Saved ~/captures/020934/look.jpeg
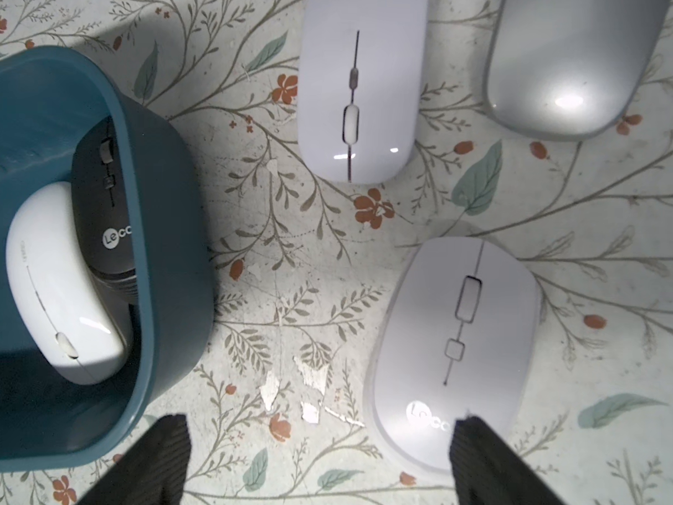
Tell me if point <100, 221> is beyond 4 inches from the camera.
yep
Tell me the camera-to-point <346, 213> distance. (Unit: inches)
7.5 inches
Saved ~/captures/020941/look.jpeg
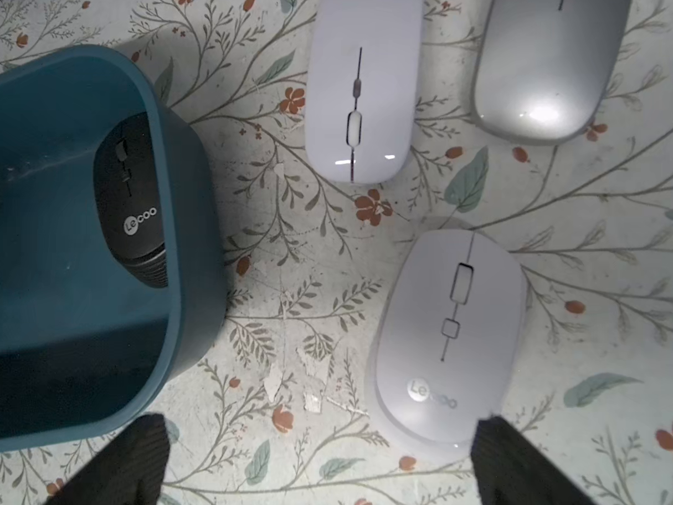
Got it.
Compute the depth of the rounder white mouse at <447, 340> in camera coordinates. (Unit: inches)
6.5 inches
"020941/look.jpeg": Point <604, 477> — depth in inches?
7.0 inches
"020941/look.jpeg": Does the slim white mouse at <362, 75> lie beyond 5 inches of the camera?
yep
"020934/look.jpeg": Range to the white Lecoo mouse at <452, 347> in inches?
6.0 inches
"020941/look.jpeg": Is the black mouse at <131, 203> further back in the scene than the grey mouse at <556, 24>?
yep
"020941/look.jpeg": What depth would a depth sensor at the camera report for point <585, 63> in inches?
6.5 inches
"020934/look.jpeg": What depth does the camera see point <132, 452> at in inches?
3.1 inches
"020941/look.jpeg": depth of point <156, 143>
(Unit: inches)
6.1 inches
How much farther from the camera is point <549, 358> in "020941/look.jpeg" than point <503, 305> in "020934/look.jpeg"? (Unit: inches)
1.2 inches
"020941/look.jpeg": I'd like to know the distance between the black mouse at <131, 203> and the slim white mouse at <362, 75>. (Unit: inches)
5.4 inches
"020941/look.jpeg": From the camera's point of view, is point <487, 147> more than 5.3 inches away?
yep
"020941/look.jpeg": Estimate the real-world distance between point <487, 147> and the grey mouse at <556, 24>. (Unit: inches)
2.3 inches
